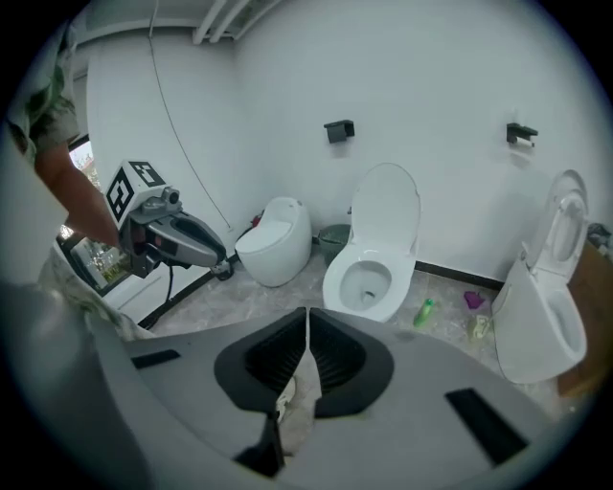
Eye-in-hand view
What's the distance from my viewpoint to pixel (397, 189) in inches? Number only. 24.6
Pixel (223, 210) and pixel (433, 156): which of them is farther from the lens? pixel (223, 210)
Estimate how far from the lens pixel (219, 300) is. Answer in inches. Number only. 45.9
